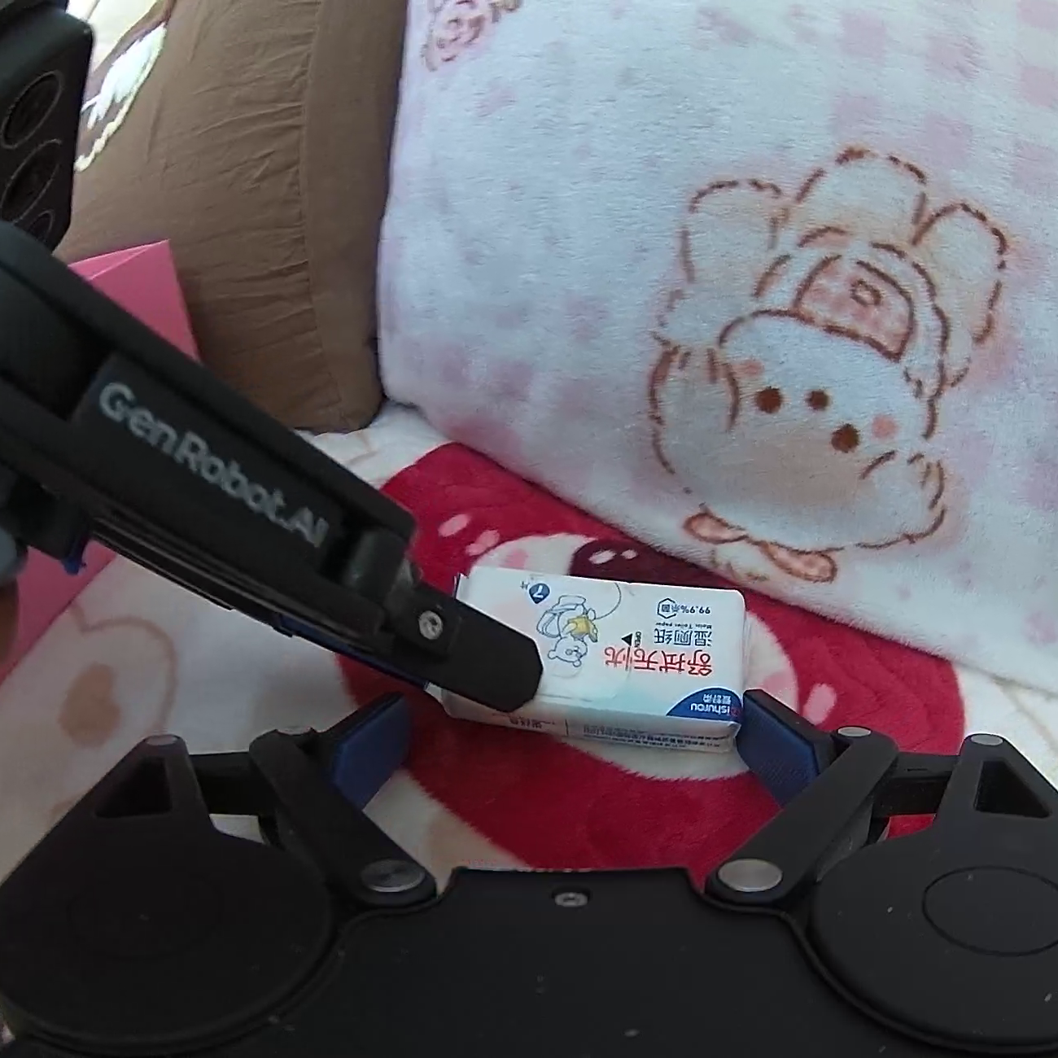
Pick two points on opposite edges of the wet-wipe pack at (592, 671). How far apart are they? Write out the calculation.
Actual size ~ 3.9 cm
Edge pixels: (586, 738), (601, 580)
Apparent size = sqrt((601 - 586)**2 + (738 - 580)**2) = 159 px
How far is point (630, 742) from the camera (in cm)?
15.0
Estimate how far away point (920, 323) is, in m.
0.135
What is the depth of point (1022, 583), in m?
0.148
